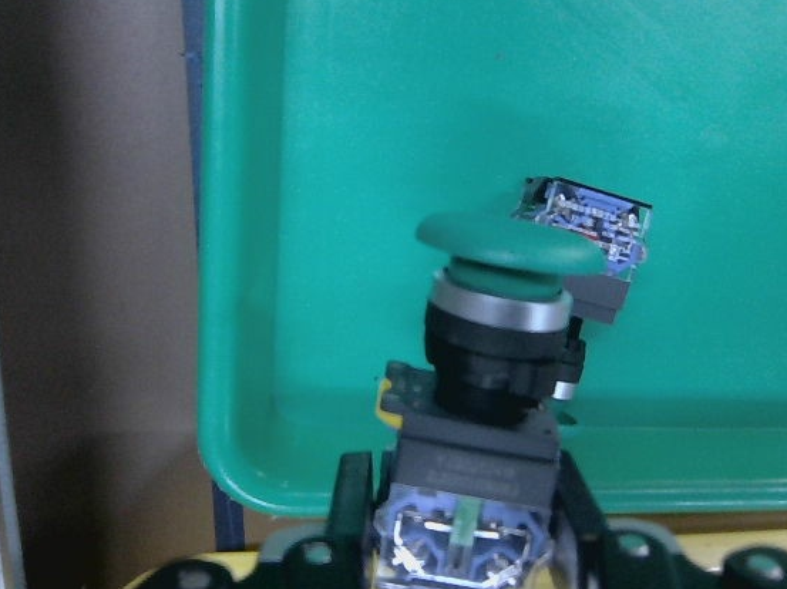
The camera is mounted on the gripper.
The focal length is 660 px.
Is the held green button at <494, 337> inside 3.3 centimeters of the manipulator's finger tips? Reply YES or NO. NO.
